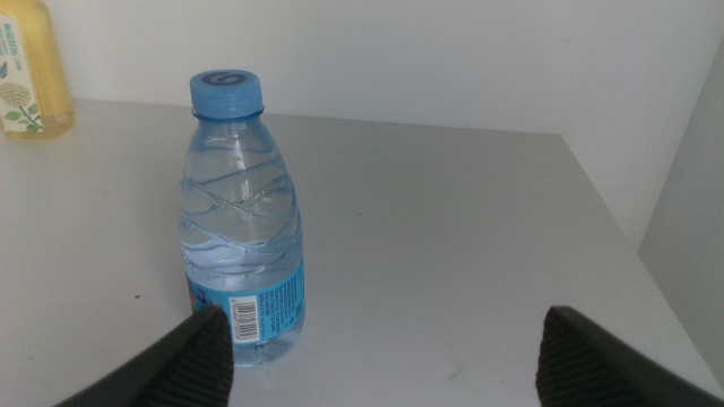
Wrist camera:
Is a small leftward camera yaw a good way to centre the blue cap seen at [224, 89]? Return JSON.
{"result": "yes"}
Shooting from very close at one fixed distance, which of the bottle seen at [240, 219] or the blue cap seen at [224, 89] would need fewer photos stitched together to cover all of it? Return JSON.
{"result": "the blue cap"}
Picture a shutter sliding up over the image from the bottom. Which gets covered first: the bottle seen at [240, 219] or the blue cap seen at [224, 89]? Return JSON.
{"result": "the bottle"}
